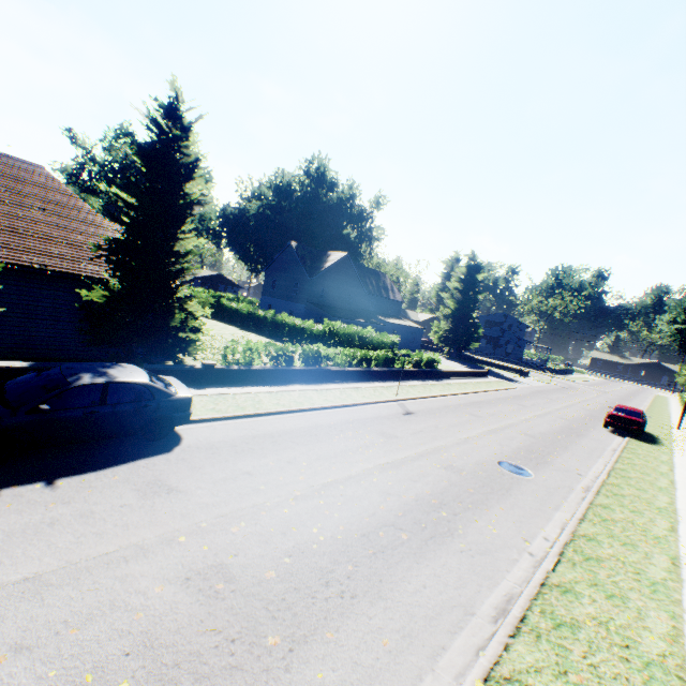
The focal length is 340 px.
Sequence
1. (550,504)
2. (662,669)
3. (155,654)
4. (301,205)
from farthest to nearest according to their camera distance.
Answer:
1. (301,205)
2. (550,504)
3. (662,669)
4. (155,654)

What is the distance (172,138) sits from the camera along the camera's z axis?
11.9 meters

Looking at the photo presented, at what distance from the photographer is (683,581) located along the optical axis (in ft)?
23.8

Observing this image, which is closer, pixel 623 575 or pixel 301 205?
pixel 623 575

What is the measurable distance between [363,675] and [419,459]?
23.8ft

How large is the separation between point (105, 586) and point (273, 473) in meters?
4.06

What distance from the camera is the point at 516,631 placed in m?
5.13

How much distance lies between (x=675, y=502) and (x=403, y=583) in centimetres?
1195

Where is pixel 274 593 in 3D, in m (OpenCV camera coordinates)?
(-1.01, 3.70, 5.07)

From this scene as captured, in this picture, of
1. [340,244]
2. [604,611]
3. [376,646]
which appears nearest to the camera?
[376,646]

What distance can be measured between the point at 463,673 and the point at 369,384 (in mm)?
16121

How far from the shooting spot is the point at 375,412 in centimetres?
1539

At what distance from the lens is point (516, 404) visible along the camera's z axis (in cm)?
2416

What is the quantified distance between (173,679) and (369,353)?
19512 millimetres

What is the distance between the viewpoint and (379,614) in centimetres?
508

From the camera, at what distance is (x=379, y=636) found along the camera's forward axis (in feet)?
15.6

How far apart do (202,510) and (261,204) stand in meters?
53.5

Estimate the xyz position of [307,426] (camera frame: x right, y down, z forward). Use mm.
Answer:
(-1256, 2906, 12000)

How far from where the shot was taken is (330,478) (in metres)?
8.71

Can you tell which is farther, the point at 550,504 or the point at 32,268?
the point at 32,268

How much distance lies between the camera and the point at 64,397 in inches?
287

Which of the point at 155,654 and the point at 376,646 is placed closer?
the point at 155,654

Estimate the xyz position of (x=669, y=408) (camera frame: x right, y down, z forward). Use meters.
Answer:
(39.43, 7.96, 41.44)
